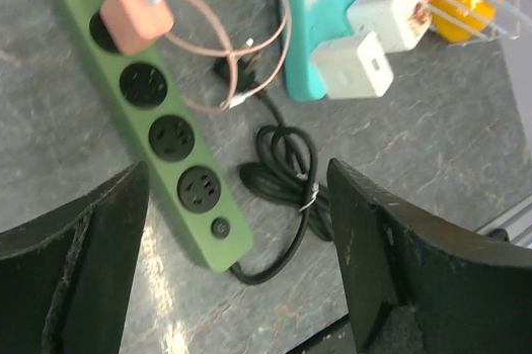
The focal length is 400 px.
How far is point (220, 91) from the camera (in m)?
0.364
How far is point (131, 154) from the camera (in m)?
0.314
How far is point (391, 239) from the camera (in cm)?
8.6
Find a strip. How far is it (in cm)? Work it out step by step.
Location: (237, 213)
Endpoints: (124, 135), (185, 103)
Apparent size = √((185 − 124)² + (135 − 103)²) = 69 px
Actual size ≈ 5.3 cm
Distance from the camera = focal length × actual size ÷ apparent size = 400 × 5.3 ÷ 69 = 30.7 cm
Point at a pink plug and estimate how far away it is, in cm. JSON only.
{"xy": [136, 13], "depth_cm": 25.4}
